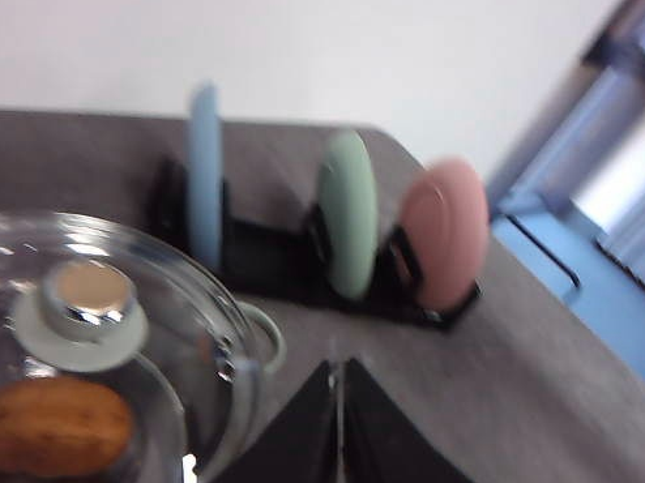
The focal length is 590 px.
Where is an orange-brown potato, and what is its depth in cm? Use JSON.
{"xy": [60, 424], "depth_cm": 36.1}
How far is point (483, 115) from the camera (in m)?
1.526
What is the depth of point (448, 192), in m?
0.696
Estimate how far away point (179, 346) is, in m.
0.461
